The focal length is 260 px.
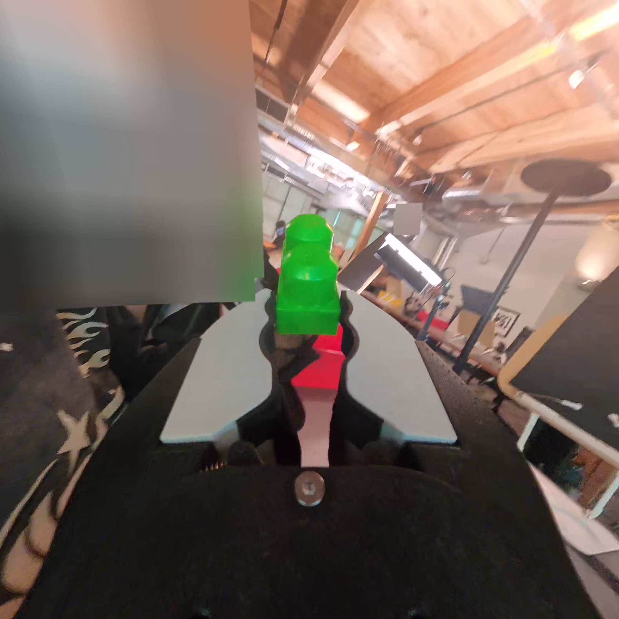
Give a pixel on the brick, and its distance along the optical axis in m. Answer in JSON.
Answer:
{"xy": [307, 288], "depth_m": 0.120}

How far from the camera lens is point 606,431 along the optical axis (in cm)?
46.3

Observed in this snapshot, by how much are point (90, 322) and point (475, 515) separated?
0.38 meters

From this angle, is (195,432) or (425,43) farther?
(425,43)

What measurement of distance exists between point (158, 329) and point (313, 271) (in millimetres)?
247

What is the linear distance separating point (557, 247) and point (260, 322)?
5920mm

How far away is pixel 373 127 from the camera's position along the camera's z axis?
423.9 cm

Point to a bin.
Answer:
(318, 365)

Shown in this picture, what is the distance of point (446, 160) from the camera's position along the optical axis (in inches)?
170.59

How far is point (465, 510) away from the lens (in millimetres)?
47

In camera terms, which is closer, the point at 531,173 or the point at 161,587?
the point at 161,587

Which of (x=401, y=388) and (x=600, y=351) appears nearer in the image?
(x=401, y=388)

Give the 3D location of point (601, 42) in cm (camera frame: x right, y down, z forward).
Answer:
(241.6, -221.4, 215.0)

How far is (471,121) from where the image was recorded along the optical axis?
3.62 meters

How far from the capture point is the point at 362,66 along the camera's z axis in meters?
3.44

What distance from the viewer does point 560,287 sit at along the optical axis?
4.12 m

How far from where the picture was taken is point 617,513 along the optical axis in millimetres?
1957

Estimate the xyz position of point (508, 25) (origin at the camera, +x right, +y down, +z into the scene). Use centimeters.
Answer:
(176.6, -251.4, 230.0)

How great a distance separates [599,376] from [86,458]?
0.82m
